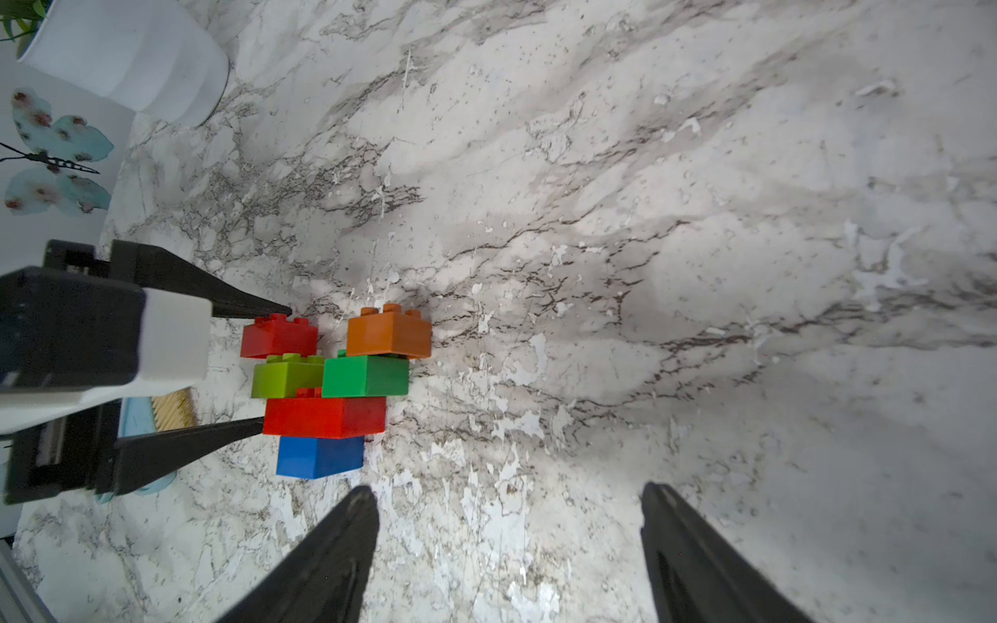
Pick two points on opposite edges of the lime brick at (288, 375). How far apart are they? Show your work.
Physical span ≈ 2.4 cm
Edges: (288, 353), (288, 397)
Span in the image = 397 - 353 = 44 px
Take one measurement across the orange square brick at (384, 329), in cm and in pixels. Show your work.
Physical span ≈ 4.3 cm
Edges: (348, 329), (431, 331)
Span in the image = sqrt((431 - 348)^2 + (331 - 329)^2) = 83 px
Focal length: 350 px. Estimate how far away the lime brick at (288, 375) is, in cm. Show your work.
Distance = focal length * physical span / span in the image = 350 * 2.4 / 44 = 19.1 cm
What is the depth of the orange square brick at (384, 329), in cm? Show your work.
Distance = focal length * physical span / span in the image = 350 * 4.3 / 83 = 18.1 cm
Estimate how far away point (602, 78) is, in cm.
18.2
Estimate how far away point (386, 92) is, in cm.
25.8
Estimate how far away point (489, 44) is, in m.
0.221
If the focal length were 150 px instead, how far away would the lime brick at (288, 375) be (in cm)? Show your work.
Distance = focal length * physical span / span in the image = 150 * 2.4 / 44 = 8.2 cm
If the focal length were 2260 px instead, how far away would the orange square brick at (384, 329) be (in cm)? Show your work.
Distance = focal length * physical span / span in the image = 2260 * 4.3 / 83 = 117.1 cm
